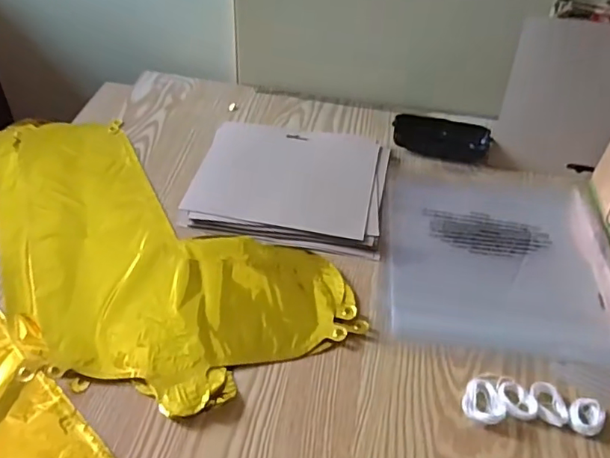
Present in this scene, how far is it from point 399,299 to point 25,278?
1.142 ft

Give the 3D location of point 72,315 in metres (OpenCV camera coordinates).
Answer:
(-0.205, 0.076, 0.461)

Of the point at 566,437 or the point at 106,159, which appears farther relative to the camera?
the point at 106,159

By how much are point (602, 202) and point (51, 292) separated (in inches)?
22.04

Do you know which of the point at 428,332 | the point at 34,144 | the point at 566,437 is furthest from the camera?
the point at 34,144

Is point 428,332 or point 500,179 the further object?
point 500,179

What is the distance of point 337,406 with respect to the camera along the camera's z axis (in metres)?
0.425

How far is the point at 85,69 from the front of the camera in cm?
99.8

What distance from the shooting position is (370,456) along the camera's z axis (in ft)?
1.311

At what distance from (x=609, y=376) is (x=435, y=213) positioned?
215 mm

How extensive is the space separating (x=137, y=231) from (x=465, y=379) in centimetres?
33.7

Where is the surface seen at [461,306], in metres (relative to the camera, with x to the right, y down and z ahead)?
(0.141, 0.070, 0.511)

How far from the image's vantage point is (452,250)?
21.92 inches

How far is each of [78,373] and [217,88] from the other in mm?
463

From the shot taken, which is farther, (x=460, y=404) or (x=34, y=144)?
(x=34, y=144)

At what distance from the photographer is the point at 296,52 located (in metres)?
0.739

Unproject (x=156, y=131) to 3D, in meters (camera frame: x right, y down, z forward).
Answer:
(-0.192, -0.127, 0.682)

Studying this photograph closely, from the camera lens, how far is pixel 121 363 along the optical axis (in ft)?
1.423

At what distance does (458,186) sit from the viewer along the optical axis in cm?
63.9

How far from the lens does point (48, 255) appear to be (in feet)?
1.659

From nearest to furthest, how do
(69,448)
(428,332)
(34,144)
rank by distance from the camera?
1. (69,448)
2. (428,332)
3. (34,144)

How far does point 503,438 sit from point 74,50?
94.1 cm

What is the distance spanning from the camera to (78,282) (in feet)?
1.605
